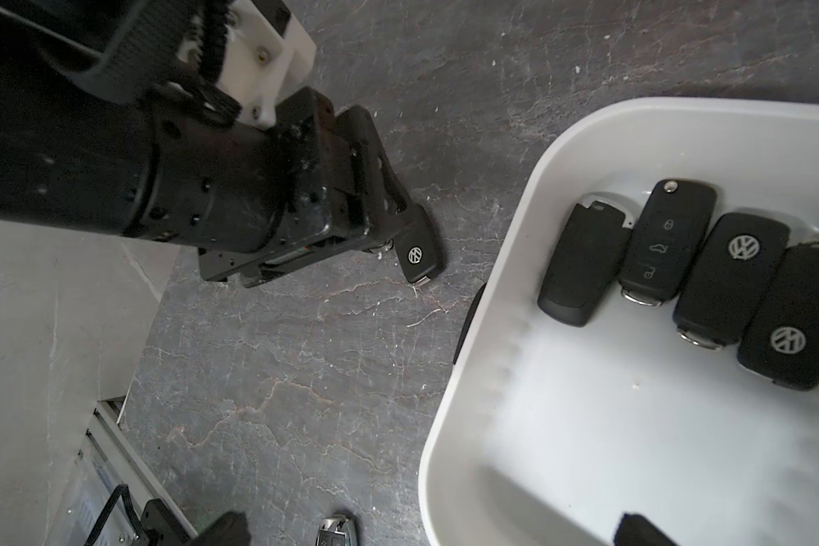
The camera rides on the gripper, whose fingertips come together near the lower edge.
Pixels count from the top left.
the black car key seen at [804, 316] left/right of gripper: right
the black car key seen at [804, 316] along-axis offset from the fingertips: 9.5 centimeters
